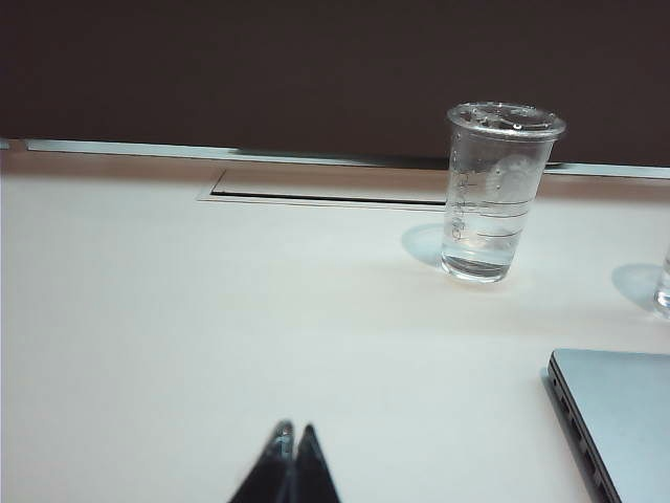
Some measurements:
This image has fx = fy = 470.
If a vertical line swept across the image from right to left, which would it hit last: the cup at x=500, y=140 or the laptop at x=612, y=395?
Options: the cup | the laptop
the cup

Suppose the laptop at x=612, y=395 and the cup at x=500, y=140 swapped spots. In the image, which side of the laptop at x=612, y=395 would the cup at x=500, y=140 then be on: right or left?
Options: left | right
right

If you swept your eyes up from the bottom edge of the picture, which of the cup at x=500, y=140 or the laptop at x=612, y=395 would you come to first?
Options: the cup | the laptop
the laptop

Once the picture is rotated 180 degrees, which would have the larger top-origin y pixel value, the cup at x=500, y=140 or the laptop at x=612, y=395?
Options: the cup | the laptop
the cup

